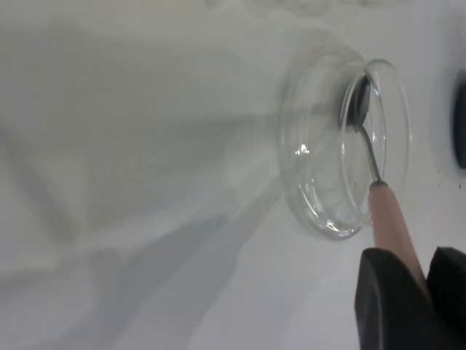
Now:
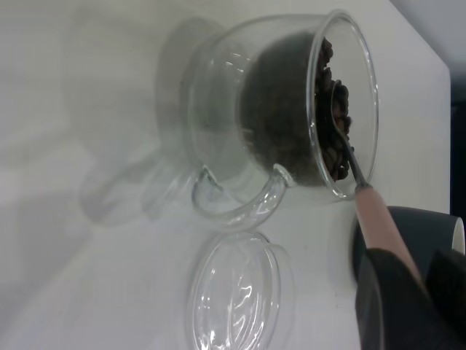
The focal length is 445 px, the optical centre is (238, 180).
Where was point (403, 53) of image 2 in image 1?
out of view
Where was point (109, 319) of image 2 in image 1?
[186, 117]
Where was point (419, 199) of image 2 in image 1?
out of view
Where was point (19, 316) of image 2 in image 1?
[64, 74]
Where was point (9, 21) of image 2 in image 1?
out of view
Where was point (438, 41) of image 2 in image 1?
out of view
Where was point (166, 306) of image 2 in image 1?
[254, 122]
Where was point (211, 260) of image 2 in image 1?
[303, 79]
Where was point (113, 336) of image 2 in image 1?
[193, 141]
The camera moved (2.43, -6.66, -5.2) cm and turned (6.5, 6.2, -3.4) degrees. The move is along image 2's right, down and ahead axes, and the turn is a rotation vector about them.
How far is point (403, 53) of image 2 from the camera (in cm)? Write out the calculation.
Match in image 1: out of view, so can't triangulate
Depth by eye ≈ 61.3 cm
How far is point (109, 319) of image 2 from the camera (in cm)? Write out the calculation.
Match in image 1: (186, 117)
Lens distortion: small
Without the rotation = (186, 117) rotated by (-6.5, -6.2, 3.4) degrees = (140, 163)
Disparity in y = 163 − 319 = -156 px
Pixels from centre = 163 − 180 = -17 px
Depth = (focal length × move down − pixels from centre × move ahead) / disparity = (445 × (-6.66) − (-17) × (-5.2)) / (-156) = (-2963.7 − 88.4) / (-156) = -3052.1 / (-156) = 19.6 cm
